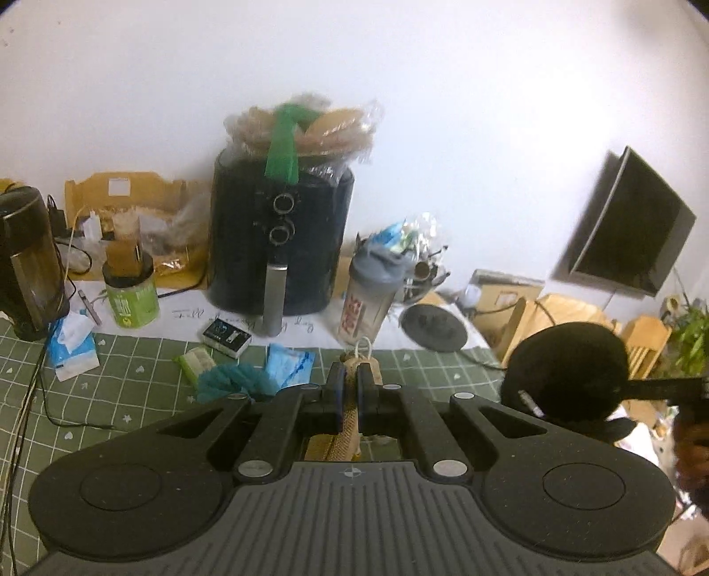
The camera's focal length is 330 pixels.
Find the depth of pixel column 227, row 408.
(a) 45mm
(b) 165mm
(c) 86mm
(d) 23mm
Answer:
(c)
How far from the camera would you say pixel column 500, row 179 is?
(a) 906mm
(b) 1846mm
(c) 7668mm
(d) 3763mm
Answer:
(a)
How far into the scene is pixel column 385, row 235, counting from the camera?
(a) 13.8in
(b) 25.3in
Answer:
(b)
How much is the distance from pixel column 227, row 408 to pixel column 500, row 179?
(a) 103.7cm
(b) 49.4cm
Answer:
(a)
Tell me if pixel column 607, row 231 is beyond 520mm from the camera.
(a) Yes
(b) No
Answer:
(a)
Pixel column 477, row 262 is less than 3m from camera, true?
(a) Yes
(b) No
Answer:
(a)
